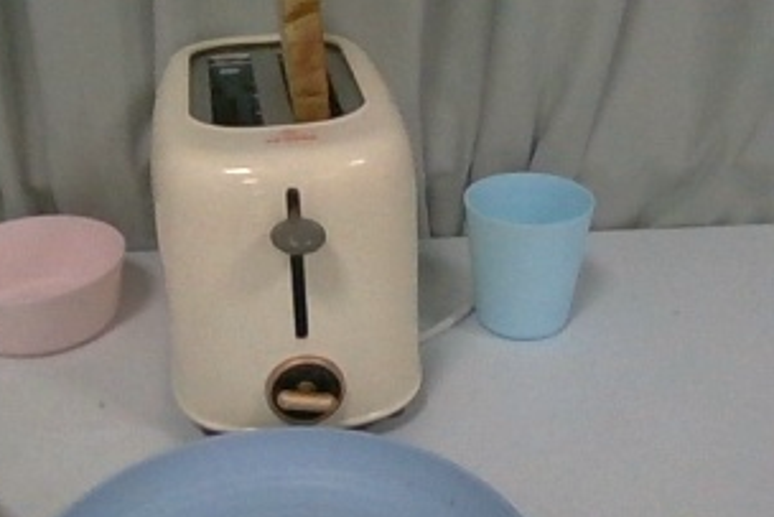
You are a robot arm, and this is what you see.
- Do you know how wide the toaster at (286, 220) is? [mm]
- approximately 123 millimetres
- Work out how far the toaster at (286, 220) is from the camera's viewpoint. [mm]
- approximately 452 millimetres
